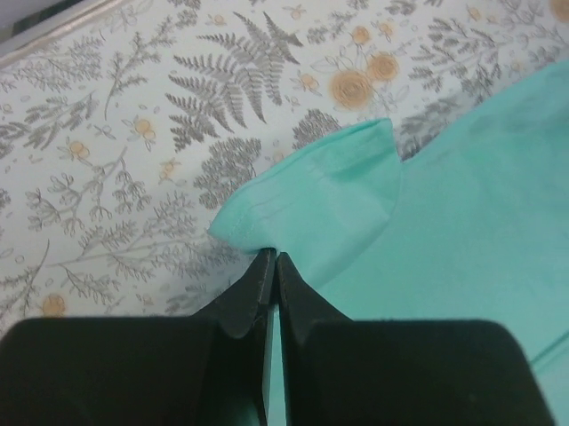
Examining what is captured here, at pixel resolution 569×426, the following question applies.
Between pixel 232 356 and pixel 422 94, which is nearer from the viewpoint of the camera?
pixel 232 356

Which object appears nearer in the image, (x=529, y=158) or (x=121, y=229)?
(x=121, y=229)

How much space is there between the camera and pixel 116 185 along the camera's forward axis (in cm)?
29.4

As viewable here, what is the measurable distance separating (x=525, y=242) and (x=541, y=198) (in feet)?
0.152

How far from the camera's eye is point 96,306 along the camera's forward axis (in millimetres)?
281

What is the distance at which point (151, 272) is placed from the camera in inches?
11.38

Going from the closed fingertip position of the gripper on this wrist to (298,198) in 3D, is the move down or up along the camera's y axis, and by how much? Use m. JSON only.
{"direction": "up", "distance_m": 0.028}

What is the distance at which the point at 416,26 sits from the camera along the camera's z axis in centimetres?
34.3

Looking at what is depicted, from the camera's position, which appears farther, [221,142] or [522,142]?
[522,142]

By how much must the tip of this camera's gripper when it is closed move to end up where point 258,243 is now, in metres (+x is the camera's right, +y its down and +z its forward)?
(-0.008, -0.004, 0.027)

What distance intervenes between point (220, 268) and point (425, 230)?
18.5 centimetres

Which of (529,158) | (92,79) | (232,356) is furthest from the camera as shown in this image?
(529,158)

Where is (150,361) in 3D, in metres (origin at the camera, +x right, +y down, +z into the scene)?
(-0.011, 0.013, 0.031)

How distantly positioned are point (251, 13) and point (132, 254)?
0.245 m

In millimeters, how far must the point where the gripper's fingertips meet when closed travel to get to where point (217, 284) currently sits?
157

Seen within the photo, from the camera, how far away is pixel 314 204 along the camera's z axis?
0.201 meters

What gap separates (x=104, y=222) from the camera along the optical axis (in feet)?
0.950

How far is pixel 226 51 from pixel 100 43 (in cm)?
11.1

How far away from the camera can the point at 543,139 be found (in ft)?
1.090

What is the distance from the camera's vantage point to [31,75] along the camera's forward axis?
0.298 m

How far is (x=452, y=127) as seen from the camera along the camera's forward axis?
0.328 meters

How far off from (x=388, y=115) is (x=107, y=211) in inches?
10.47

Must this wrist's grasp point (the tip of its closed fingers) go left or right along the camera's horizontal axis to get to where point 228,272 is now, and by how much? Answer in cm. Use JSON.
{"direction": "left", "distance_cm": 4.0}

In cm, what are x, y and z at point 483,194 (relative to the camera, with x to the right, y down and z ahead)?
(19.1, -2.0, 32.1)

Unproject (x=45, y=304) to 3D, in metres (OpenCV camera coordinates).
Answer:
(-0.186, 0.071, 0.277)

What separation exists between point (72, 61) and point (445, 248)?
1.219ft

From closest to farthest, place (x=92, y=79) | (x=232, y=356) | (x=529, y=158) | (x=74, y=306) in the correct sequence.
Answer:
(x=232, y=356) < (x=74, y=306) < (x=92, y=79) < (x=529, y=158)
